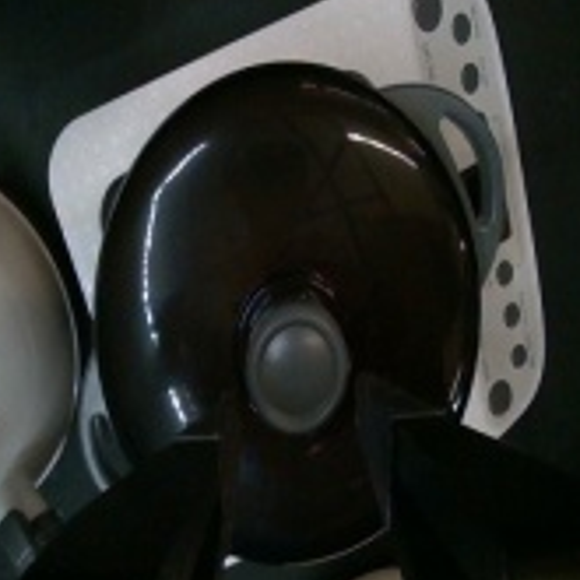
Estimate the camera's range to the spot at (107, 79).
10in
Estimate the camera's range to the spot at (497, 89).
10in
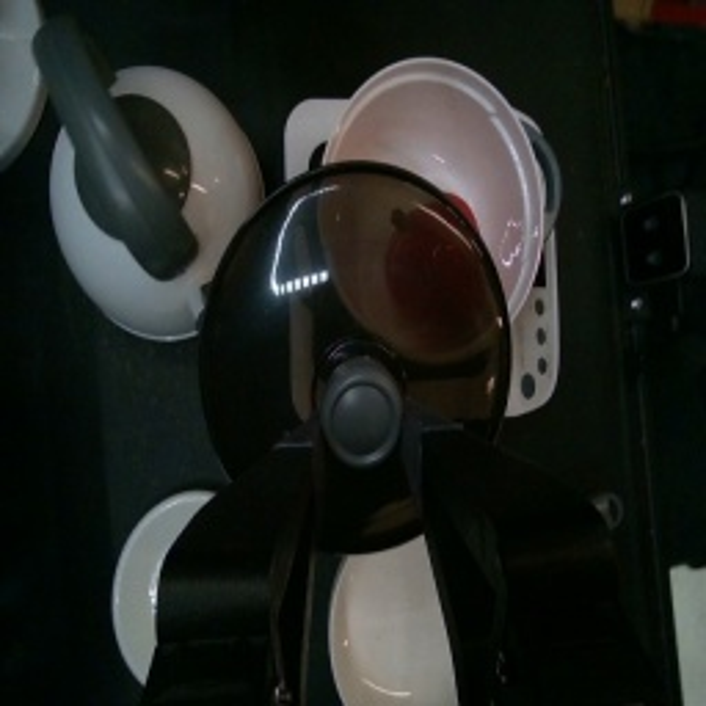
Estimate the camera's range to the spot at (199, 459).
11in
Estimate the camera's range to the spot at (37, 456).
10in
